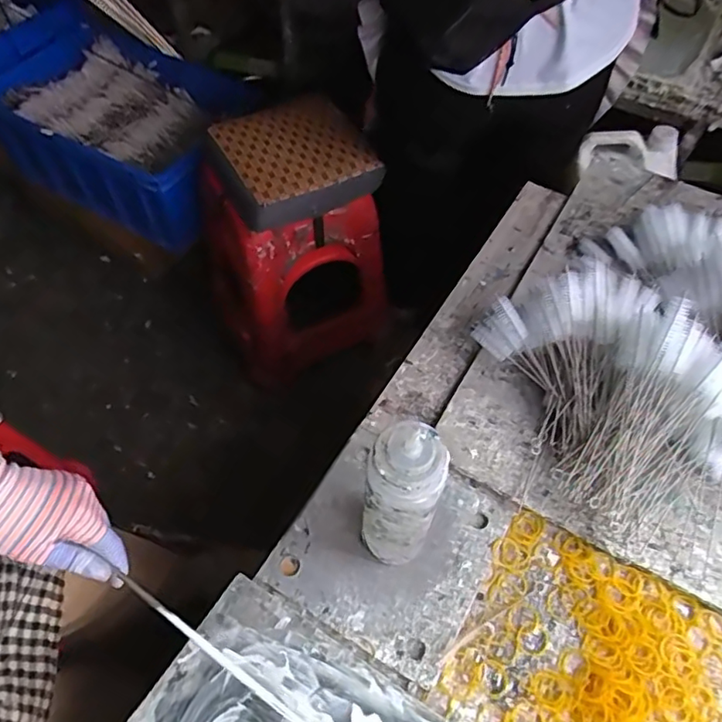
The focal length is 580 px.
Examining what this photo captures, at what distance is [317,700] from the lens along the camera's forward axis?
500 mm

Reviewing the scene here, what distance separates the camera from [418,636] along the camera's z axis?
0.524 metres

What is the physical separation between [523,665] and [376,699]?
0.134 metres

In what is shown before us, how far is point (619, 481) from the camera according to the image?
53.8 cm

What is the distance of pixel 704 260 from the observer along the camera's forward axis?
1.983ft

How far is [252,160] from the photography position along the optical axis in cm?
106.1

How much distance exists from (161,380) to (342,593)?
40.69 inches

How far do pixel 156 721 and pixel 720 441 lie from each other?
566 millimetres

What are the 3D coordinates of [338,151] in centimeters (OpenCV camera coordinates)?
(-4.2, -38.2, 104.9)

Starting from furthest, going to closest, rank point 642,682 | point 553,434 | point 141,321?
point 141,321 → point 553,434 → point 642,682

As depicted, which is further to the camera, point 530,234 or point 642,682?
point 530,234

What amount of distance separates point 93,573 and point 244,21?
4.297 feet

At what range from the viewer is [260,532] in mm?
1258

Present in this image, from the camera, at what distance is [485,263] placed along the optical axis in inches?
29.79

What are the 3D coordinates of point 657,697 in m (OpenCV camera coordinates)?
(0.254, 0.288, 0.492)

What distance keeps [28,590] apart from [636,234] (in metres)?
0.790

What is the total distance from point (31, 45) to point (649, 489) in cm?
154.3

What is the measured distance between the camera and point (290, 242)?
1096 mm

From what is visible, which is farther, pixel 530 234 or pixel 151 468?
pixel 151 468

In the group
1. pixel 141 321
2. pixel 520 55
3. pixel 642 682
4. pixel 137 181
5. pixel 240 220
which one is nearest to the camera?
pixel 642 682

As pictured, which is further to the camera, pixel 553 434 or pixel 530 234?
pixel 530 234

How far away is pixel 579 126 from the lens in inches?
34.43

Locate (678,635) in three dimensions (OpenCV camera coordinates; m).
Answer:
(0.286, 0.247, 0.518)
